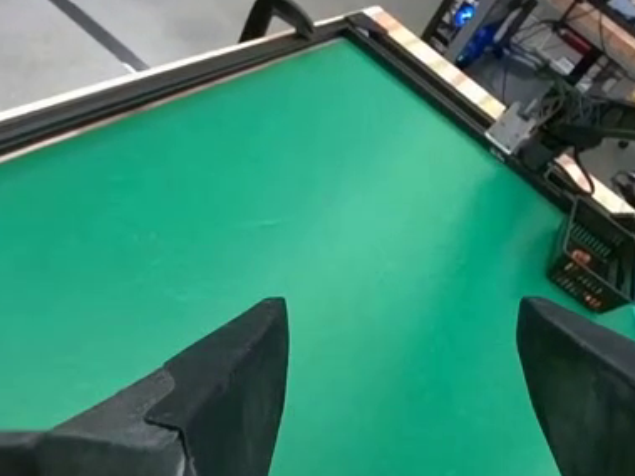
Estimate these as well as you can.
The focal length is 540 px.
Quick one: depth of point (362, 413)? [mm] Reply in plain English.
Seen from the camera, point (362, 413) lies at a depth of 449 millimetres.
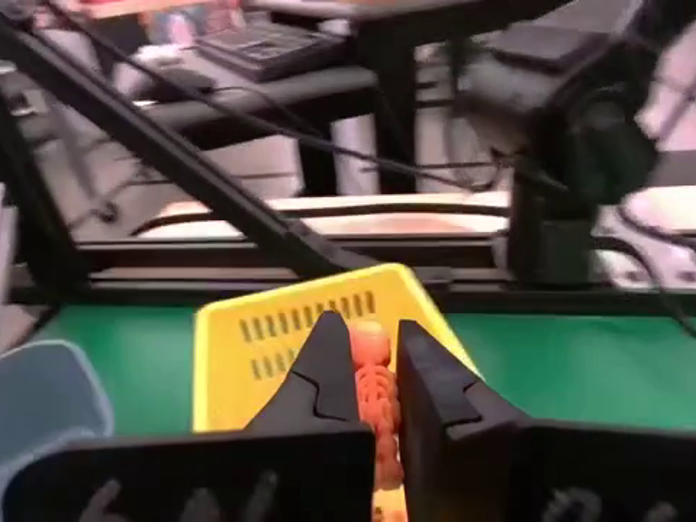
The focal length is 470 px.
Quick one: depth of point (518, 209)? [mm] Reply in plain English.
Seen from the camera, point (518, 209) lies at a depth of 288 millimetres.
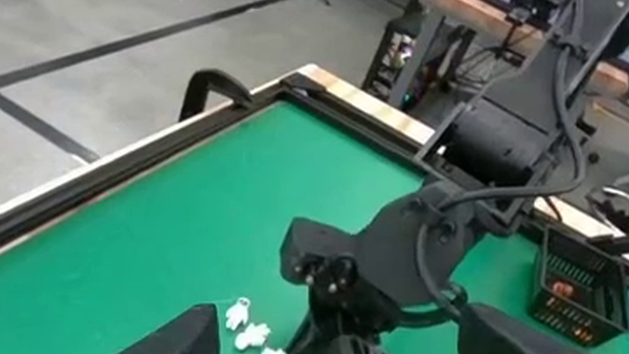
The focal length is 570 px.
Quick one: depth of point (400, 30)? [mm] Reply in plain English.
Seen from the camera, point (400, 30) lies at a depth of 2701 millimetres.
